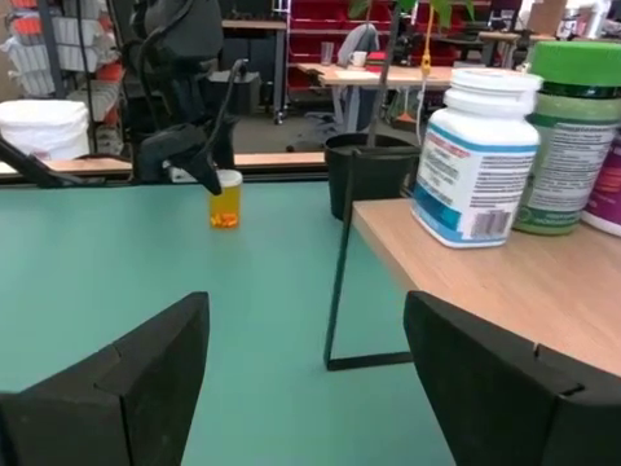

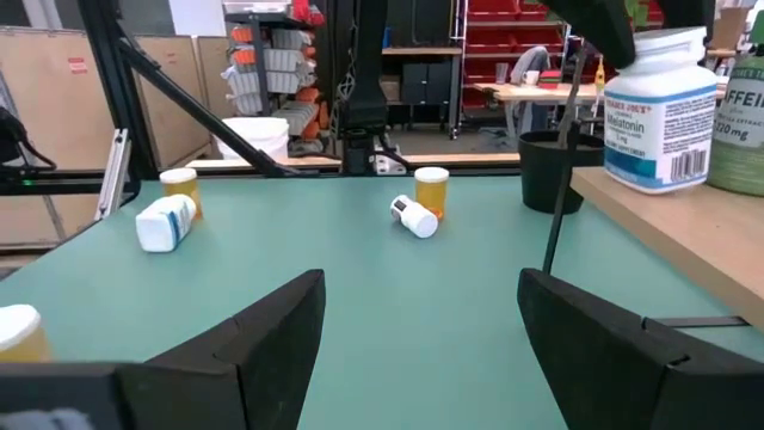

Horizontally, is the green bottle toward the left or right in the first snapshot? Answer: Right.
